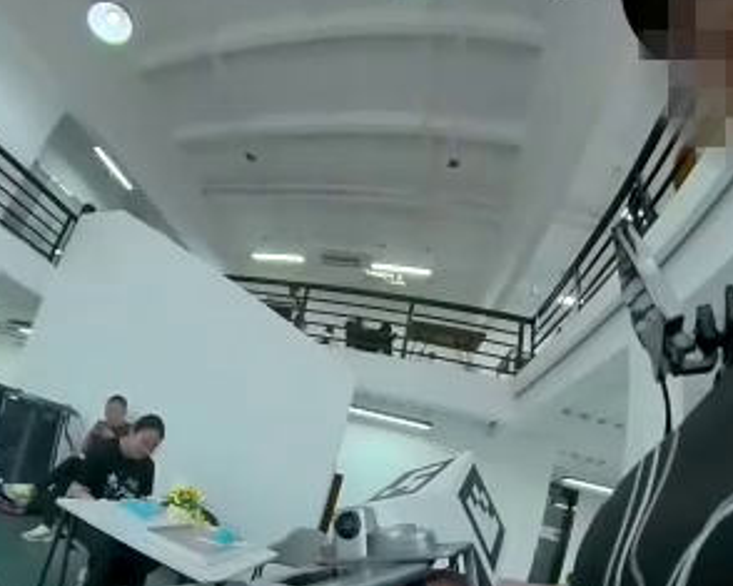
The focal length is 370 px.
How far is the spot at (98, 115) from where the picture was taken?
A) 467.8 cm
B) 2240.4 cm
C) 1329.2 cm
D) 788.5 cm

A

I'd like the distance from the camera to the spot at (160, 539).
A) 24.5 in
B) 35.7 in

B

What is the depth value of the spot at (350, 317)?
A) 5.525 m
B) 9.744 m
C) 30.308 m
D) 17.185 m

A

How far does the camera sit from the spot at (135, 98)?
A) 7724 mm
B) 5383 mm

B

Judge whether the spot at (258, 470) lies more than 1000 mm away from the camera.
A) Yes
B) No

A

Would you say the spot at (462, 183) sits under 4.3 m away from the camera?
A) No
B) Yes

A

